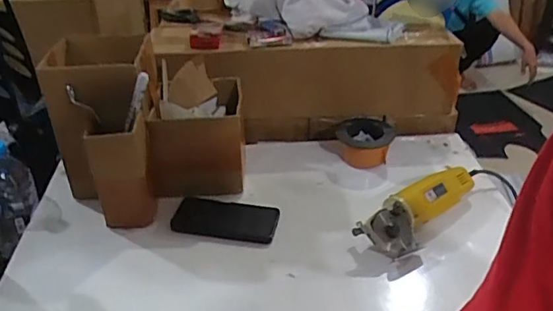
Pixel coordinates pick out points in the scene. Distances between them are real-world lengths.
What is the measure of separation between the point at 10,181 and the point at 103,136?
0.255 meters

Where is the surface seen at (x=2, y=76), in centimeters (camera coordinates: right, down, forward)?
(-55.8, -16.1, 106.0)

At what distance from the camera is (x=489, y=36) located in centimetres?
269.5

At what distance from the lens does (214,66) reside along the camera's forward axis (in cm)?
97.3

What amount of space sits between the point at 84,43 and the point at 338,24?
48.5 centimetres

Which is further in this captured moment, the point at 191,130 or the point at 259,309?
the point at 191,130

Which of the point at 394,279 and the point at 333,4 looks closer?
the point at 394,279

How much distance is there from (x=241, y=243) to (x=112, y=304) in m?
0.203

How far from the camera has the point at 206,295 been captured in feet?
2.366

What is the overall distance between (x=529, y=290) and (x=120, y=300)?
1.794ft

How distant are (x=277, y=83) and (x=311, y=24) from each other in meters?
0.135

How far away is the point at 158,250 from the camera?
0.790m

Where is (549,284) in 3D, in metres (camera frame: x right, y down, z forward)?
(0.164, 0.077, 0.312)

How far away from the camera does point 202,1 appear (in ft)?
4.146

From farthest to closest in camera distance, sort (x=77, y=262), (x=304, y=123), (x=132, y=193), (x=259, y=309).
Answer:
(x=304, y=123), (x=132, y=193), (x=77, y=262), (x=259, y=309)

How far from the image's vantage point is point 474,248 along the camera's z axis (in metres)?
0.789

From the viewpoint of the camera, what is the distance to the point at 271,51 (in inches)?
38.49

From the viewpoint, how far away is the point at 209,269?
0.757m

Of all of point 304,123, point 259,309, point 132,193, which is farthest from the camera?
point 304,123

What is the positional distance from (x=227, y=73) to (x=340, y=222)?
37.6cm

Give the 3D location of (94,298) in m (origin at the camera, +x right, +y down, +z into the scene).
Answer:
(-0.251, 0.197, 0.718)

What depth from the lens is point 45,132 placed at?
1049mm
